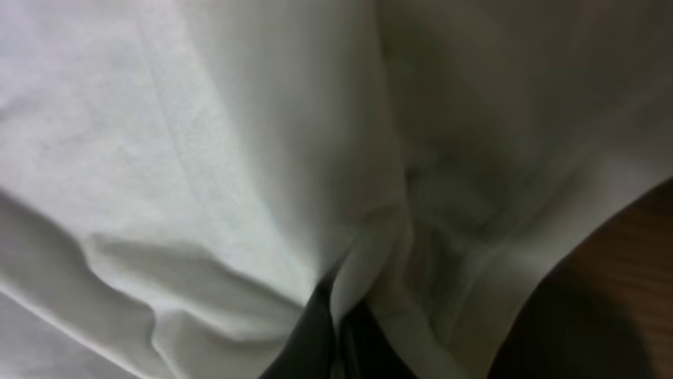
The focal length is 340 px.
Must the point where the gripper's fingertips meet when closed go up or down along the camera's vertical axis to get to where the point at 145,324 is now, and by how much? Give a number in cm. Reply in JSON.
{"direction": "down", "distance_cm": 2.1}

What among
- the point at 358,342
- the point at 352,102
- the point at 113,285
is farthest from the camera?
the point at 113,285

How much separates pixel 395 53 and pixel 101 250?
126mm

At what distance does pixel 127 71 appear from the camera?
100mm

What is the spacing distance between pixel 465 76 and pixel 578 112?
0.034 m

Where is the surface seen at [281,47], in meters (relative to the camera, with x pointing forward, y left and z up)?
(0.087, 0.013, 0.036)

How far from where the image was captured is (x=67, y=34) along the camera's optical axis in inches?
3.75

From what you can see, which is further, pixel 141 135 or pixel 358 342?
pixel 141 135

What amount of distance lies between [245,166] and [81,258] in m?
0.085

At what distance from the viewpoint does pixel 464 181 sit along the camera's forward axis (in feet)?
0.327

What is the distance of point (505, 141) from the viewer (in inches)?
3.76

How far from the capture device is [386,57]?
3.46 inches

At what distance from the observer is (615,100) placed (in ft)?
0.294

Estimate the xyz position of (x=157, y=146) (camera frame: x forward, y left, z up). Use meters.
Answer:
(0.107, 0.055, 0.013)

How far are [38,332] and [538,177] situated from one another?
19.7 centimetres

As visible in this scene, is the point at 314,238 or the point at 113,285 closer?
the point at 314,238

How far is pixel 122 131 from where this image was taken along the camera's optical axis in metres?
0.107

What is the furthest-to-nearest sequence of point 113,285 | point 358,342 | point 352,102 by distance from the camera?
point 113,285 > point 352,102 > point 358,342

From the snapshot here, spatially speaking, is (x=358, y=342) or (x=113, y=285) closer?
(x=358, y=342)

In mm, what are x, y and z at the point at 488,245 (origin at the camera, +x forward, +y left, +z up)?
(105, -48, -18)

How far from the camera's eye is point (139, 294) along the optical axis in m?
0.132

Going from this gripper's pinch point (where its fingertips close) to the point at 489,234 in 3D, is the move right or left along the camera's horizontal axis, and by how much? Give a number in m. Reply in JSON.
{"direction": "right", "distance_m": 0.048}

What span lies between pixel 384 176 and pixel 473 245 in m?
0.036

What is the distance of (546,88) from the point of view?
0.090m

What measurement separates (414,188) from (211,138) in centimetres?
6.2

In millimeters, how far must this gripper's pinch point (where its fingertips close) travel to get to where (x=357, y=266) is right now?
15

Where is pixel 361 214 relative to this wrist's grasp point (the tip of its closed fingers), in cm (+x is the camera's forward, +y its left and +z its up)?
(0.7, -0.8, 2.7)
